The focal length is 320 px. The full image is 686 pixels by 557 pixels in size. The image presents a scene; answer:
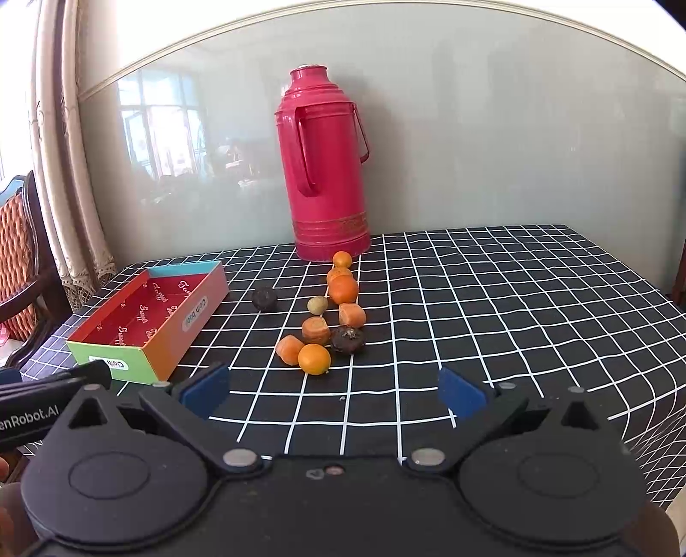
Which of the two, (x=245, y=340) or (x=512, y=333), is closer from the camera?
(x=512, y=333)

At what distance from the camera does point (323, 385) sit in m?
0.302

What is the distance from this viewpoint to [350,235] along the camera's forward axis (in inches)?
22.10

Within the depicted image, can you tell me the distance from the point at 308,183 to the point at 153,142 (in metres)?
0.470

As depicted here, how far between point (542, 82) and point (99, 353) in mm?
939

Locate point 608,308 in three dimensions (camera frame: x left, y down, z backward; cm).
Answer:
(-37.4, 2.4, -31.7)

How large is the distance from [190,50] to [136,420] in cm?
79.3

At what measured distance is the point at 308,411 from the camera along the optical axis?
27.4cm

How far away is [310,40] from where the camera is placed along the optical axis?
1.671ft

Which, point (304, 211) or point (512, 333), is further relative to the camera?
point (304, 211)

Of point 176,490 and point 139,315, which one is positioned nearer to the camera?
point 176,490

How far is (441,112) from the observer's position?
0.557 meters

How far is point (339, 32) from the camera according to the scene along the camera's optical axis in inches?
19.56

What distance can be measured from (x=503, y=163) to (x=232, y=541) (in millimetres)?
742

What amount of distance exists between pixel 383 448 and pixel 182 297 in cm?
43.5

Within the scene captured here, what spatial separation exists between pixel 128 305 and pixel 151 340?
210mm

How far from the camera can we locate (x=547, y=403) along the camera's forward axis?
72 millimetres

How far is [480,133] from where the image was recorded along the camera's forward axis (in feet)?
1.855

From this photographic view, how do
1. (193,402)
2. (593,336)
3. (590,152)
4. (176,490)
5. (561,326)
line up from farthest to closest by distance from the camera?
(590,152)
(561,326)
(593,336)
(193,402)
(176,490)

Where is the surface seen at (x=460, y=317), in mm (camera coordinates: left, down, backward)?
(-154, 33, -370)

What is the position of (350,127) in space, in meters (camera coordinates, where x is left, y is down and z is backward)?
(-0.027, -0.279, -0.494)

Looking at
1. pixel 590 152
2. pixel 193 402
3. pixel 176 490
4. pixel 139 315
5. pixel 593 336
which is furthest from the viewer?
pixel 590 152

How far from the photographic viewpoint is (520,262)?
0.474 metres
